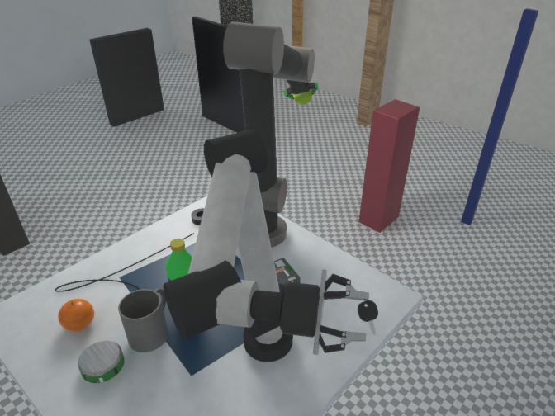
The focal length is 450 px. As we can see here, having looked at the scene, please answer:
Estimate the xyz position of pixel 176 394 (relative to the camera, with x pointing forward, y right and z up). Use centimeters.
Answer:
(93.9, -20.3, -37.9)

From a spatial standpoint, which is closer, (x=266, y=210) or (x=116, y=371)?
(x=116, y=371)

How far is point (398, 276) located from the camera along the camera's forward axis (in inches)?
87.61

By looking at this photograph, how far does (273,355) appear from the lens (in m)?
0.979

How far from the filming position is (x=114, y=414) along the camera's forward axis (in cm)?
90.9

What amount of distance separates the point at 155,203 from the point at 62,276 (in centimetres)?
154.7

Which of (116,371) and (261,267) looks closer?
(261,267)

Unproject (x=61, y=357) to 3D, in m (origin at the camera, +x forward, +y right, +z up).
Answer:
(1.018, -0.462, -0.322)

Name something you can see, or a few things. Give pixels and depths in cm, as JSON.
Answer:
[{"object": "mug", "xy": [148, 327], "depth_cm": 98.1}, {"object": "can", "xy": [101, 361], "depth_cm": 96.6}, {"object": "key", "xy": [368, 313], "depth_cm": 61.7}]

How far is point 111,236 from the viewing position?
2.498 m

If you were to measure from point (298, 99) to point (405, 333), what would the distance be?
111.7 cm

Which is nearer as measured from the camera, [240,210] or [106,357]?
[240,210]

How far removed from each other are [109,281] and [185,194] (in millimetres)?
1645

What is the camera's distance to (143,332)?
984 millimetres

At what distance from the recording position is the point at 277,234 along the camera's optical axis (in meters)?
1.293

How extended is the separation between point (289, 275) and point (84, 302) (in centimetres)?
47.8

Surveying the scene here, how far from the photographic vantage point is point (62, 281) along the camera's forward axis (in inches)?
47.34

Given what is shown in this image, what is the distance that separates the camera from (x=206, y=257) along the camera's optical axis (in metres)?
0.670
